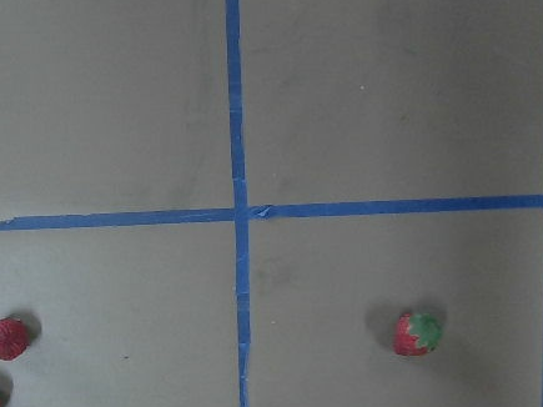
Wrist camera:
Prompt: Planning a pinch grasp on the small red strawberry at x=418, y=331: how wide is it?
A: 5.6 centimetres
B: 1.1 centimetres
C: 1.8 centimetres
D: 3.2 centimetres
Response: D

Prompt: Checking: how far is the small red strawberry at x=418, y=331 from my camera right now?
A: 21.3 centimetres
B: 42.5 centimetres
C: 30.1 centimetres
Response: B

